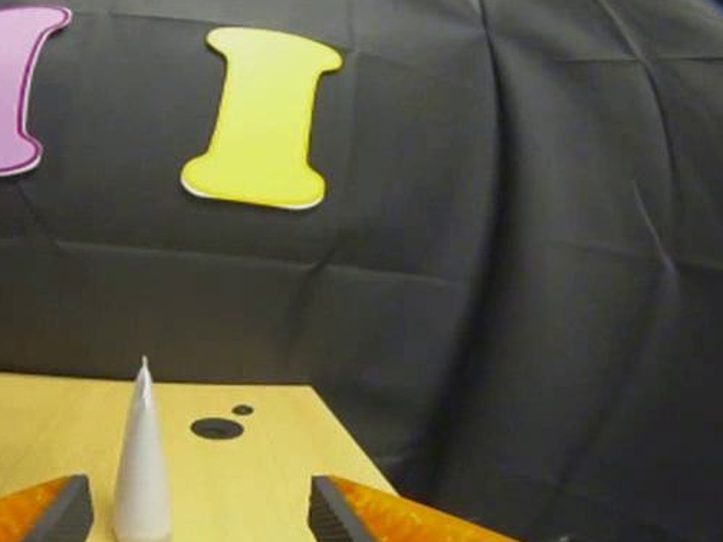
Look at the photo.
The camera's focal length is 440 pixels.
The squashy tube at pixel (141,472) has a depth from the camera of twenty centimetres.
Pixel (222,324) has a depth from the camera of fifty-four centimetres.
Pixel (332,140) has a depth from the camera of fifty-four centimetres.
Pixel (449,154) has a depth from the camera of sixty-four centimetres.
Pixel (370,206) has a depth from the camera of fifty-nine centimetres.
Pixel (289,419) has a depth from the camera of forty-nine centimetres.
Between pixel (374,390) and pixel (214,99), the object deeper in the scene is pixel (374,390).
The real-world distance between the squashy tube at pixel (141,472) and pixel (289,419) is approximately thirty-one centimetres.
